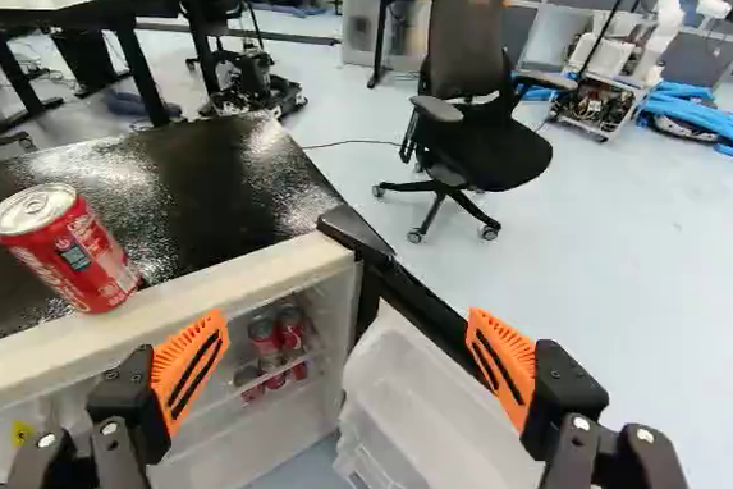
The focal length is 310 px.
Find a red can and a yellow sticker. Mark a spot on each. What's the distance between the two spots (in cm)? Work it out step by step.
Red can: pixel (46, 223), depth ~ 20.4 cm
Yellow sticker: pixel (21, 426), depth ~ 32.9 cm
Offset across the image ~ 27.2 cm
Depth offset = 32.9 - 20.4 = 12.5 cm
Distance = sqrt(offset across the image**2 + depth offset**2) = sqrt(27.2**2 + 12.5**2) = 29.9 cm
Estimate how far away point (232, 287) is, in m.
0.295
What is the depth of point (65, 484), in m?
0.098
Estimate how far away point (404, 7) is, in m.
2.752
